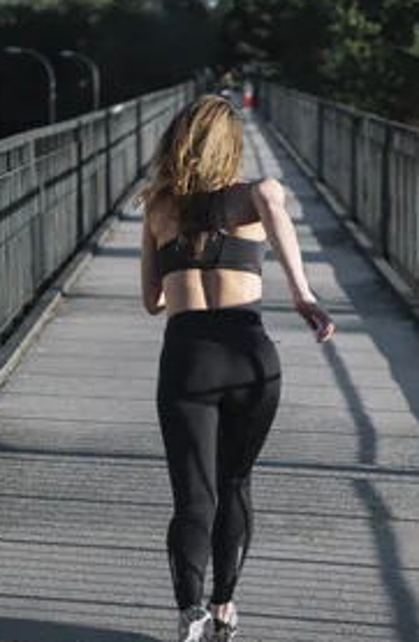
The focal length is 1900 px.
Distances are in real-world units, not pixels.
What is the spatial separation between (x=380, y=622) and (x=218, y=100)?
65.6 inches

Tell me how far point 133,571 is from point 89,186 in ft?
39.8

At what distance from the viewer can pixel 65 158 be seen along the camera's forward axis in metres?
15.1

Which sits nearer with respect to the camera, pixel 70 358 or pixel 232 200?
pixel 232 200

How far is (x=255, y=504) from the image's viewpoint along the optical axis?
725 centimetres

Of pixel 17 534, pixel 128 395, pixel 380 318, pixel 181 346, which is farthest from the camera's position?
pixel 380 318

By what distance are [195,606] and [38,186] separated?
26.7 ft

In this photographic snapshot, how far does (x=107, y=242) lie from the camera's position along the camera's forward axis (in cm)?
1832

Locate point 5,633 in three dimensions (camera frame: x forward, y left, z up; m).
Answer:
(5.62, 0.60, -0.92)

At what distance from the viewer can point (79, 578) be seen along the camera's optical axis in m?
6.22

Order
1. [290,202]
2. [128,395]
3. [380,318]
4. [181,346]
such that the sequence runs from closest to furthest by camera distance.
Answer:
[181,346]
[128,395]
[380,318]
[290,202]

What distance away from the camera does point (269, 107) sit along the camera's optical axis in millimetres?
63793

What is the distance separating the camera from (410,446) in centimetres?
845

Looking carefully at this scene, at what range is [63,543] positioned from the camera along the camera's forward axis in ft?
21.9

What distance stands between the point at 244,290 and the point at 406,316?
779 cm

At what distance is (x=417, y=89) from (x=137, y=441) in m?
67.7

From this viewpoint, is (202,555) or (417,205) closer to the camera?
(202,555)

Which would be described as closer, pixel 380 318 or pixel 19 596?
pixel 19 596

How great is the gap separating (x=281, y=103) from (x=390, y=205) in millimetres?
35865

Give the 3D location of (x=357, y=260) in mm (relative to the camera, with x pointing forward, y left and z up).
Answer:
(16849, -1315, 534)

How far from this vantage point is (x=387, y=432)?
8.77 metres

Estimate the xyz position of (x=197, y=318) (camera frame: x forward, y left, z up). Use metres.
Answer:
(5.17, 0.03, 0.01)

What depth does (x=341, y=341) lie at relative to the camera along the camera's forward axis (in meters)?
11.8
